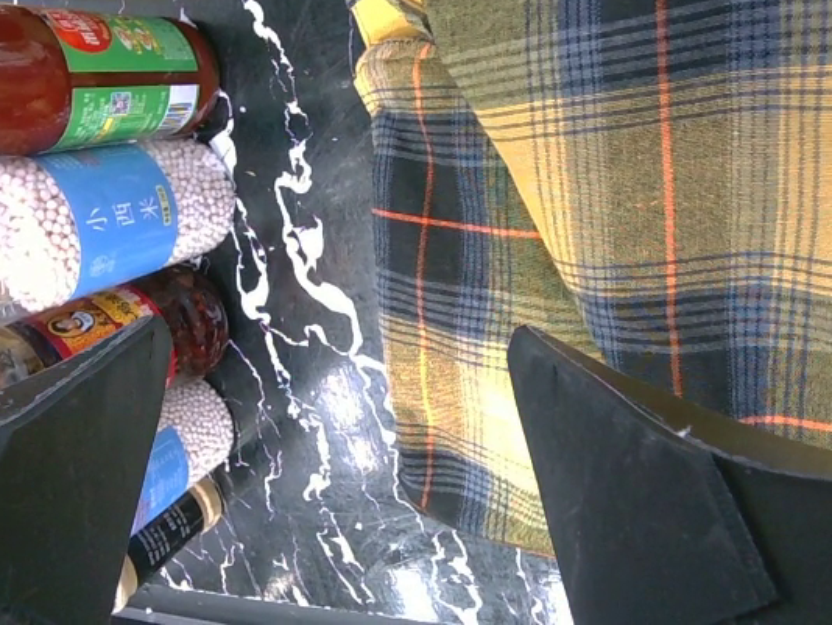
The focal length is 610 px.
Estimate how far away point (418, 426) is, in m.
0.244
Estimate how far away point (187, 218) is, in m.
0.267
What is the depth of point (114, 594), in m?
0.116
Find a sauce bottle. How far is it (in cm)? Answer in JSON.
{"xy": [7, 80], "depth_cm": 19.6}
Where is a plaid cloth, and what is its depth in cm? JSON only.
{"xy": [605, 130], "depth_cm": 16.1}
